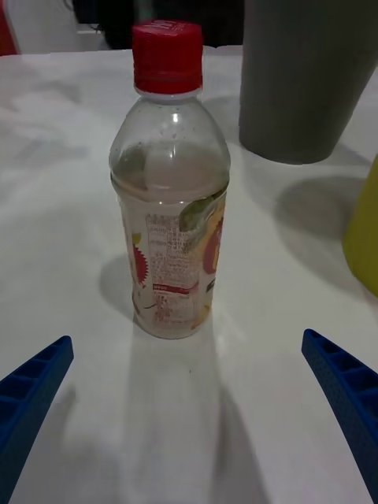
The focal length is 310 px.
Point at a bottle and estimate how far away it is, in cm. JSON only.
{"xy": [169, 170], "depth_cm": 14.7}
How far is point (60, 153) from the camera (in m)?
0.459
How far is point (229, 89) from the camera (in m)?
0.665
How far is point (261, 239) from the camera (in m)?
0.343
